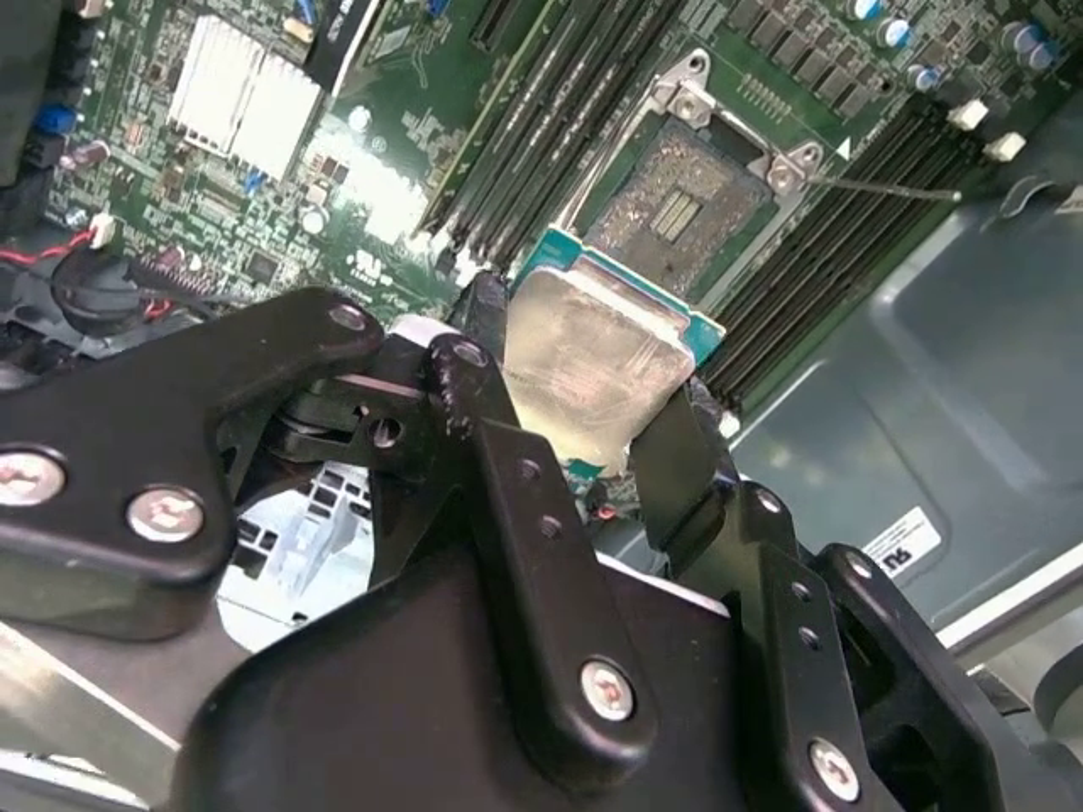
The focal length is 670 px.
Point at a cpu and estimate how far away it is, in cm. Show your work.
Location: (594, 364)
Edge pixels: (506, 308), (660, 409)
Size in the image = √((660 - 506)² + (409 - 308)²) = 184 px
True size ≈ 4.2 cm
Depth = focal length · true size / size in the image = 670 · 4.2 / 184 = 15.3 cm
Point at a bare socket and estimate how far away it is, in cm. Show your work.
Location: (679, 207)
Edge pixels: (636, 166), (734, 236)
Size in the image = √((734 - 636)² + (236 - 166)²) = 120 px
True size ≈ 4.9 cm
Depth = focal length · true size / size in the image = 670 · 4.9 / 120 = 27.4 cm
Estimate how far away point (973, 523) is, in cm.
19.6
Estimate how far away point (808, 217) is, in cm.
26.5
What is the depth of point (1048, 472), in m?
0.19
